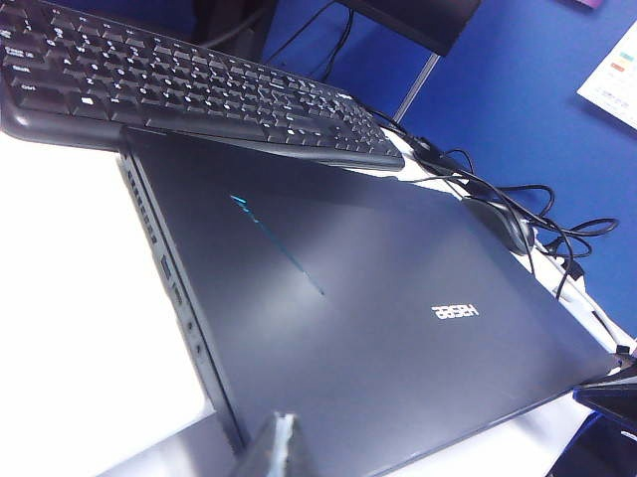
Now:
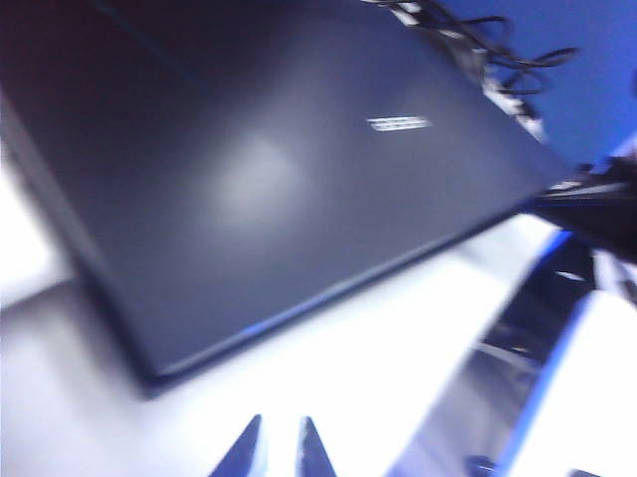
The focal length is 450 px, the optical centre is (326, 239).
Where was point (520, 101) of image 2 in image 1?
[563, 260]
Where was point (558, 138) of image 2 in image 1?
[607, 297]
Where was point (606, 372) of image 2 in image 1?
out of view
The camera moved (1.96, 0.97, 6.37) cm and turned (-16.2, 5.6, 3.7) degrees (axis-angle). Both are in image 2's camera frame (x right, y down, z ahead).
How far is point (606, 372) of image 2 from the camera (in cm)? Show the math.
Match in image 1: out of view, so can't triangulate
Depth by eye ≈ 38.0 cm
